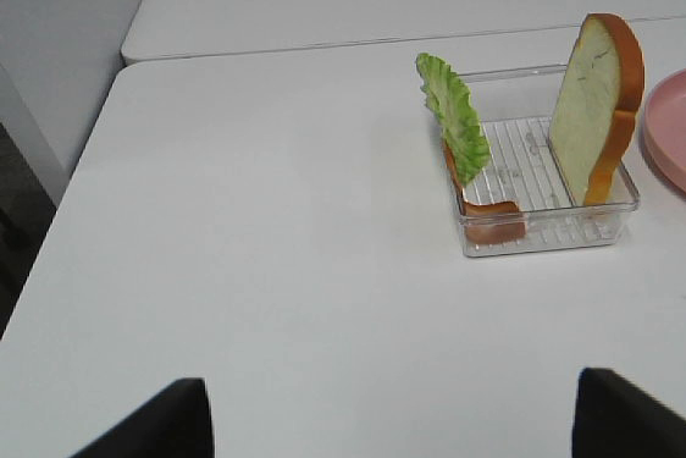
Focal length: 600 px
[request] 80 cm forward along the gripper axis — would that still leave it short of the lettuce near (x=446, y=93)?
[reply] no
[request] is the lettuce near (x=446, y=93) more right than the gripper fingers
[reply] yes
